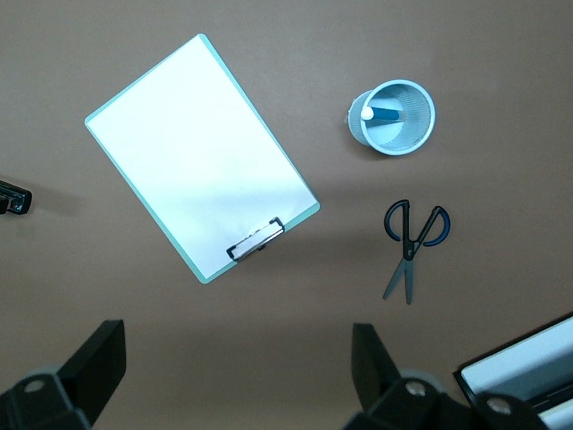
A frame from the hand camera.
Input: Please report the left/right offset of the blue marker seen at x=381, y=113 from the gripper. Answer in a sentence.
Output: Centering the tool tip on the blue marker seen at x=381, y=113 calls for a sideways translation of 0.154 meters right.
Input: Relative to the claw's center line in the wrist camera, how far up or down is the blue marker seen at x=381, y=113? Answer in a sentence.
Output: Seen from the wrist camera, the blue marker seen at x=381, y=113 sits off the gripper axis vertically, at 0.119 meters up.
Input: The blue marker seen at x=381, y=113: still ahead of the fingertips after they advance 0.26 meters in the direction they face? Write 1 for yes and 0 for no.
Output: 1
